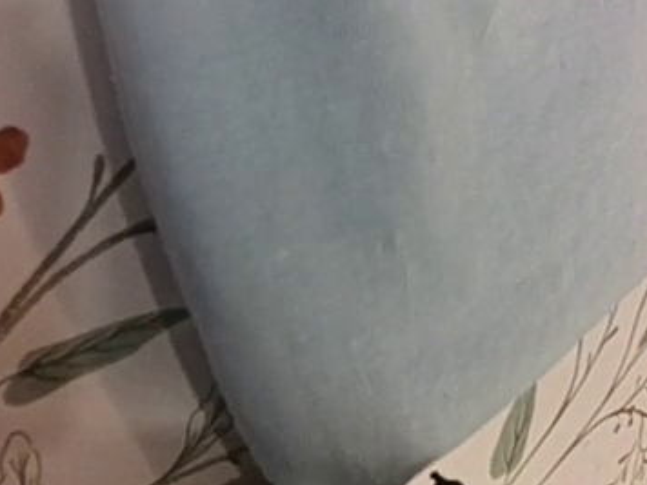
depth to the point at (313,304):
8.7 cm
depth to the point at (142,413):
8.1 cm
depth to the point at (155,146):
7.0 cm
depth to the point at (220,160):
7.3 cm
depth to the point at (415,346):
10.1 cm
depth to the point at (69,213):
7.0 cm
